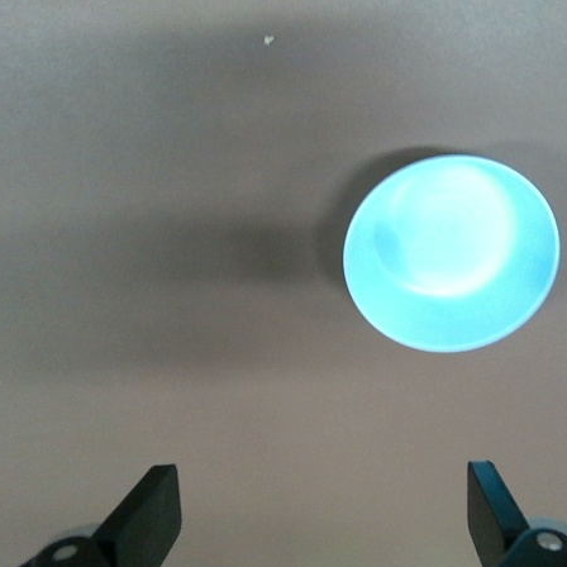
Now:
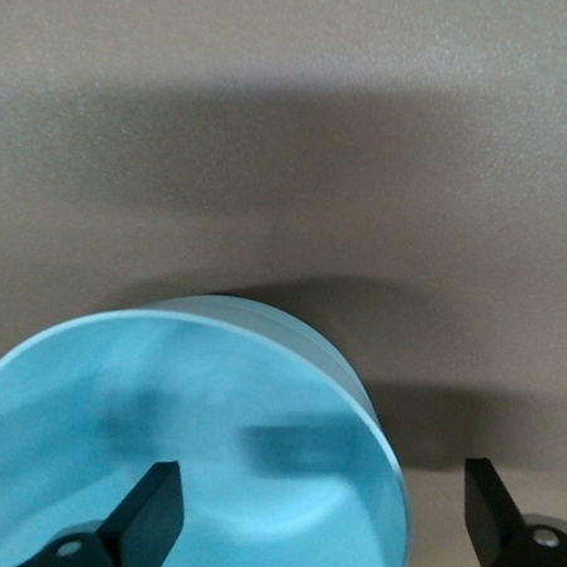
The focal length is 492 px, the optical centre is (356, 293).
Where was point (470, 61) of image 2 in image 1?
out of view
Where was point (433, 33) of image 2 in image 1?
[561, 5]
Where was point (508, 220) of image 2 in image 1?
out of view
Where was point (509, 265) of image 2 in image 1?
out of view
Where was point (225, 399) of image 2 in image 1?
[444, 215]
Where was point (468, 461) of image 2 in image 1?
on the gripper
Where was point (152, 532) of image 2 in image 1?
on the gripper
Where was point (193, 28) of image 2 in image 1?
[437, 16]
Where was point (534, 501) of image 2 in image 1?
out of view
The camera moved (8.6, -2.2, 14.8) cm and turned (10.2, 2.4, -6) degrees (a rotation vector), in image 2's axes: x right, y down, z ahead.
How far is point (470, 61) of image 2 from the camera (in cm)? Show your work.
Same point in image 1: out of view, so can't triangulate
Estimated depth ≈ 12.6 cm
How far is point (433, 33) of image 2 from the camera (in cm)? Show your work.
Same point in image 1: (561, 5)
Lens distortion: small
With the camera's turn undone = (561, 5) rotated by (-10.2, -2.4, 6) degrees = (544, 135)
Shift in x = 544 − 433 = 111 px
Pixels from centre = 544 − 356 = 188 px
Depth = (focal length × move right − pixels from centre × move ahead) / shift = (492 × 8.6 − 188 × 14.8) / 111 = (4231.2 − 2782.4) / 111 = 1448.8 / 111 = 13.1 cm
